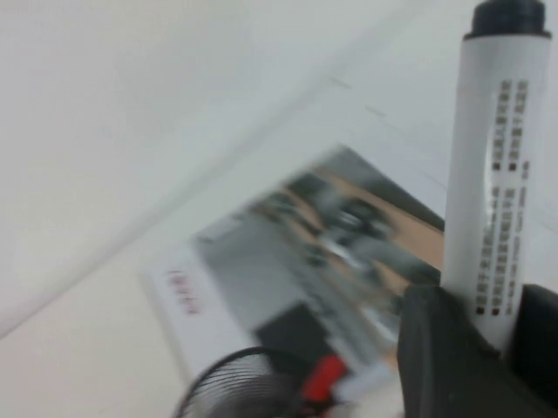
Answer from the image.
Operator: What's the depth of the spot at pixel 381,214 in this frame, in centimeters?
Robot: Estimated at 48.3 centimeters.
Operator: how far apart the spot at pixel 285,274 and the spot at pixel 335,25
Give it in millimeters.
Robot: I get 304 millimeters.
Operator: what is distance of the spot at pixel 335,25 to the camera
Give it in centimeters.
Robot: Somewhere near 59.8 centimeters.
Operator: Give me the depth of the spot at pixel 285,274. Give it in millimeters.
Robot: That's 466 millimeters.
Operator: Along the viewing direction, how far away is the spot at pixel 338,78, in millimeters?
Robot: 651 millimeters or so.
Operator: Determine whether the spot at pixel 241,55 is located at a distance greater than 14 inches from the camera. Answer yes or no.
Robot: Yes.
